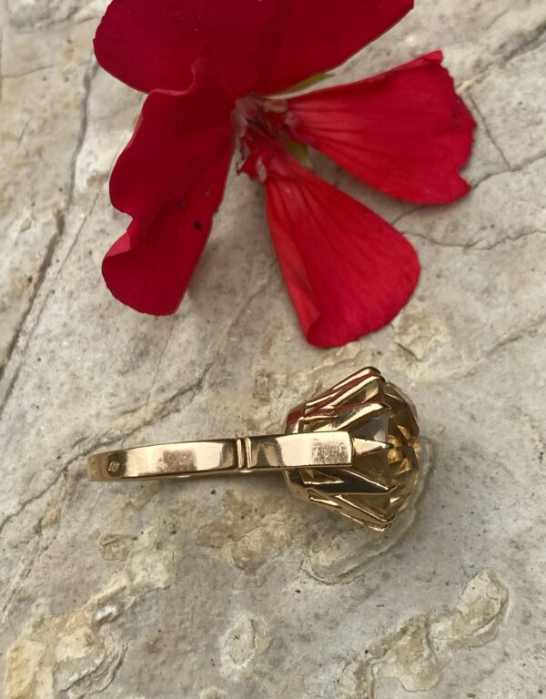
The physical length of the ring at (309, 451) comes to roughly 0.030 metres.
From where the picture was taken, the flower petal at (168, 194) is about 0.107 metres away.
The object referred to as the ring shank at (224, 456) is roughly 0.024 metres long.
